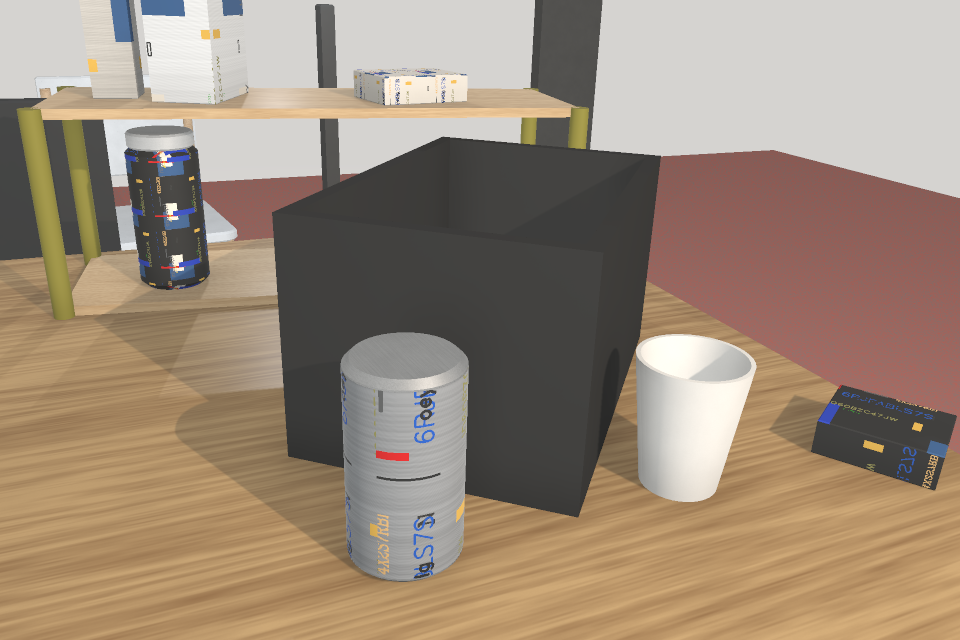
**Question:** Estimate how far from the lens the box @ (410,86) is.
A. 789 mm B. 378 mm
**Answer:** A. 789 mm

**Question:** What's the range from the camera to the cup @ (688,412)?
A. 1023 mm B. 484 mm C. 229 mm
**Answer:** B. 484 mm

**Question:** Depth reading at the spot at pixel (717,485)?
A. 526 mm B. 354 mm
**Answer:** A. 526 mm

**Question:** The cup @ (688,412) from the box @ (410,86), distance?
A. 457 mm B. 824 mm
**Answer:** A. 457 mm

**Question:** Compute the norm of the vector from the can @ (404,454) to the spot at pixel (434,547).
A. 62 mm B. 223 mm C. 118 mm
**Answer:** A. 62 mm

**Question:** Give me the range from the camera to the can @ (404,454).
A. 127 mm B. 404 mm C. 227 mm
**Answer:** B. 404 mm

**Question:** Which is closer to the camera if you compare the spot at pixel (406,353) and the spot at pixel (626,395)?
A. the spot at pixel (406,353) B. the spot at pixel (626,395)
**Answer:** A. the spot at pixel (406,353)

